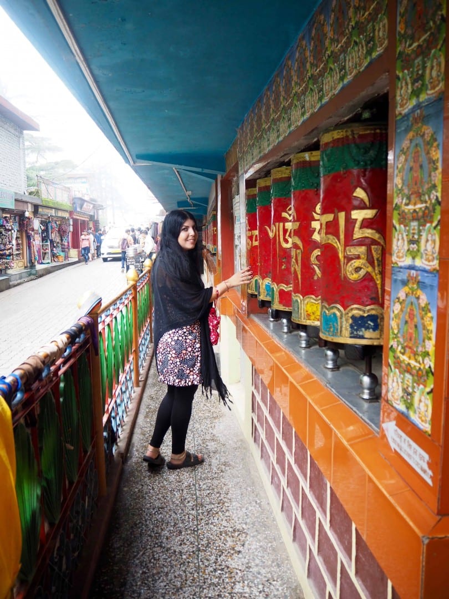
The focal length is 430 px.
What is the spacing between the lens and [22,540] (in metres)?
1.30

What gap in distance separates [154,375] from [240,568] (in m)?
3.47

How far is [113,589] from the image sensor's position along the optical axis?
208 centimetres

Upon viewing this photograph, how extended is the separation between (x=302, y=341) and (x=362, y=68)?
1219mm

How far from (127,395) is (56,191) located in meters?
26.9

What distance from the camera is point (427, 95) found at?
912 mm

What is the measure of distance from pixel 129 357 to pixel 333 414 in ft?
10.7

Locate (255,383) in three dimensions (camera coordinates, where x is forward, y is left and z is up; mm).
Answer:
(3316, -239, -641)

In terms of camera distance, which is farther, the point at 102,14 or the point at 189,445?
the point at 189,445

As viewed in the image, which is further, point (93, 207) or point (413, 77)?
point (93, 207)

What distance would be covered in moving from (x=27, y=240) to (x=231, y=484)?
1854cm

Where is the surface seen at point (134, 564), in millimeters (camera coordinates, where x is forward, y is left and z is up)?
(2248, 466, -1371)

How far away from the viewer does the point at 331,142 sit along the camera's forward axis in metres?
1.48

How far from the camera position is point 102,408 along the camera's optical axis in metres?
2.71

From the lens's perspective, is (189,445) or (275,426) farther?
(189,445)

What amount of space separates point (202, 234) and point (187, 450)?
14.7m

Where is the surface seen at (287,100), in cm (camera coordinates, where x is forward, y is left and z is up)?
(206, -30, 94)

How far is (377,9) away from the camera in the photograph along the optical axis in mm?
1160

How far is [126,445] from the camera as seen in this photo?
3.42 meters

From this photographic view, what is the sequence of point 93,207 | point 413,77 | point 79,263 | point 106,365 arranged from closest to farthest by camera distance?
point 413,77 < point 106,365 < point 79,263 < point 93,207

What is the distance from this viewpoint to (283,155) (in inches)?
88.6

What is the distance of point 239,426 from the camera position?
393cm

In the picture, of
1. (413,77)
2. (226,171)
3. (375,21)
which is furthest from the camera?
(226,171)
